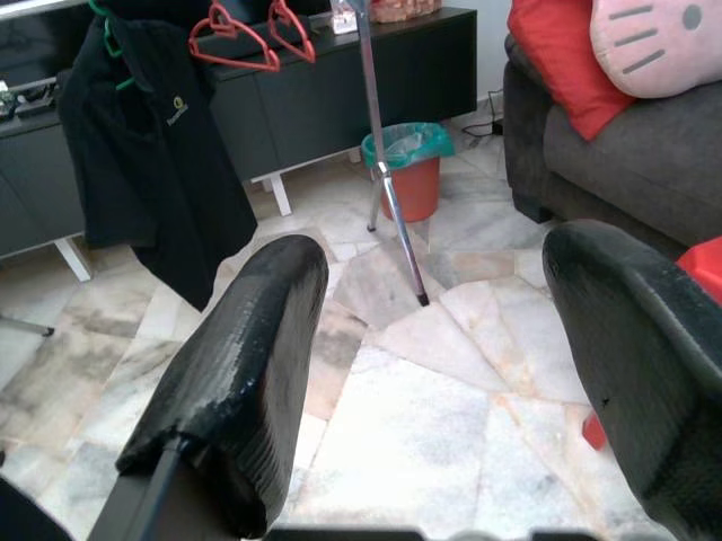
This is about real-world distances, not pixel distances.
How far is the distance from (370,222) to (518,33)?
0.617m

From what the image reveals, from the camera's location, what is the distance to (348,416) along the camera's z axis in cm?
91.2

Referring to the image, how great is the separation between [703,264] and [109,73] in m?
0.974

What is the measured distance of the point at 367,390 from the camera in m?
0.951

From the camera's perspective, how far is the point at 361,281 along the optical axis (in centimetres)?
122.4

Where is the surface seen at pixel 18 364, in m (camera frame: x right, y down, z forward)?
(-0.900, 0.258, 1.177)

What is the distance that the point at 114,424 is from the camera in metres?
0.979

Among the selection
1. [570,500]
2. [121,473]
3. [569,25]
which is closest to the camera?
[121,473]

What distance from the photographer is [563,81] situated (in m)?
0.986

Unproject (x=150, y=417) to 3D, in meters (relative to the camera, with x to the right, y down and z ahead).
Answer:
(-0.030, 0.022, 0.064)

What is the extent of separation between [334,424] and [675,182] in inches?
32.19

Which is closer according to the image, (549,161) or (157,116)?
(157,116)

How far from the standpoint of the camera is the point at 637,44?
2.882 feet

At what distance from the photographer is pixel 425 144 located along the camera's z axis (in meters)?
1.250

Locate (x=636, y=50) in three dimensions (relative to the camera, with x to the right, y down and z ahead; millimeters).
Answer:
(535, -422, 881)

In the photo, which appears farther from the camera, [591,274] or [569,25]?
[569,25]

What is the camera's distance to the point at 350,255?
132.2cm

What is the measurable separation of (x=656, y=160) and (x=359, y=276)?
2.377 feet

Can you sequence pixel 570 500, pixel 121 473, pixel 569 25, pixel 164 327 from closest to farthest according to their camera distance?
1. pixel 121 473
2. pixel 570 500
3. pixel 569 25
4. pixel 164 327

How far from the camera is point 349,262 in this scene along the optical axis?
4.263ft

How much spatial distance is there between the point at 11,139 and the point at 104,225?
532 mm

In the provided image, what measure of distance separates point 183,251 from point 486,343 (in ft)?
2.300

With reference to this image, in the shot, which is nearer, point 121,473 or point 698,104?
point 121,473
